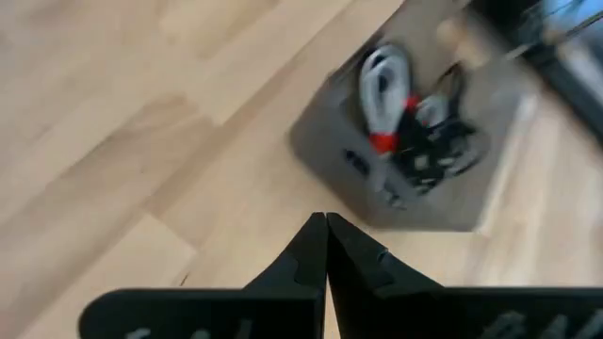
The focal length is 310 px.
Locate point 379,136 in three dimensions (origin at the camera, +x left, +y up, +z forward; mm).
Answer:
(-62, 28, 244)

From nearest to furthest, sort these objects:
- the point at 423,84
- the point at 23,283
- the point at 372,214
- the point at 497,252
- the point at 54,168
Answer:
the point at 23,283, the point at 54,168, the point at 372,214, the point at 497,252, the point at 423,84

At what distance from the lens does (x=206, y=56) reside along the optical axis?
0.24 m

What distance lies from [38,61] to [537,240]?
0.49 m

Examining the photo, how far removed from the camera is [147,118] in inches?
8.26

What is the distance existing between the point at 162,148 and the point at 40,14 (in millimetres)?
118

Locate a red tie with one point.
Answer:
[383,143]

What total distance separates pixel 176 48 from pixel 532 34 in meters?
0.49

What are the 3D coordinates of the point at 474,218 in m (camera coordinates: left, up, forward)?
(-0.182, -0.050, 0.319)

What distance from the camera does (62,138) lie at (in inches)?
7.30

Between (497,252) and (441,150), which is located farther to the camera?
(497,252)

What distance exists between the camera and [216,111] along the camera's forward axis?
0.23 m

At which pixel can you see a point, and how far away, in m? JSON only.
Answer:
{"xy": [327, 226], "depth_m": 0.091}

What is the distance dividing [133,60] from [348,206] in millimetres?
197

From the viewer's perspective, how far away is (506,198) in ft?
1.16

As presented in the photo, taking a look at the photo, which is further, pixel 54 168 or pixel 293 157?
pixel 293 157

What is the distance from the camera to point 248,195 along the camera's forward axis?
8.81 inches

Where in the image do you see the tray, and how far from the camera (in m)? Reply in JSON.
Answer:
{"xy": [330, 141], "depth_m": 0.212}

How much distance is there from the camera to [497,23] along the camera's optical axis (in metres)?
0.43

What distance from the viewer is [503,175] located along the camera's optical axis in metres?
0.36
